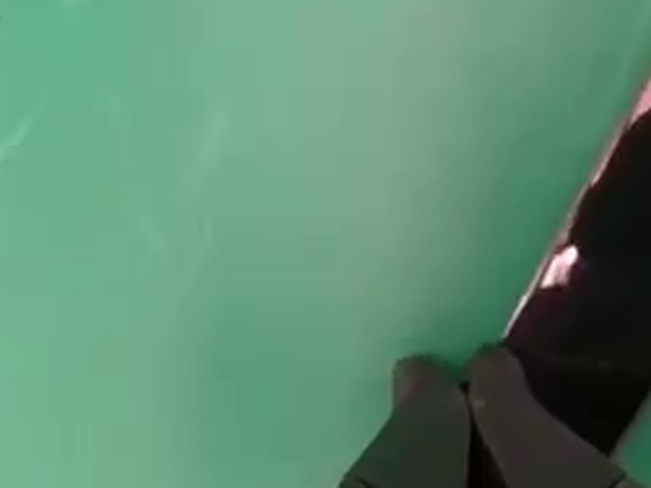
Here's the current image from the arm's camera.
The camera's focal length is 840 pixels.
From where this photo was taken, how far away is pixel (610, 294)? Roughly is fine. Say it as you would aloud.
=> nine centimetres
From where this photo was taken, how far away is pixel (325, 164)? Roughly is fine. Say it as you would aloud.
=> ten centimetres
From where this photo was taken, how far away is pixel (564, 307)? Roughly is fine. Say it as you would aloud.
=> nine centimetres
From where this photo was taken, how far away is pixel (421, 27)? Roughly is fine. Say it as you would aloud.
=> nine centimetres
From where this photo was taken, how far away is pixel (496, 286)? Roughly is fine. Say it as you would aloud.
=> nine centimetres
